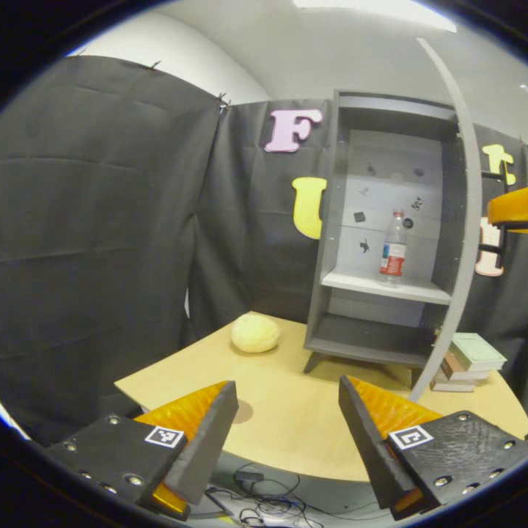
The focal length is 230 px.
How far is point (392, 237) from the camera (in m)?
0.592
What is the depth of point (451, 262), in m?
0.547
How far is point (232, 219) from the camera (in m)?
1.130
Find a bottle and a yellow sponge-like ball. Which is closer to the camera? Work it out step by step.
Bottle: at (395, 239), depth ≈ 58.6 cm
Yellow sponge-like ball: at (255, 331), depth ≈ 77.1 cm
Depths: 58.6 < 77.1
Closer to the camera: bottle
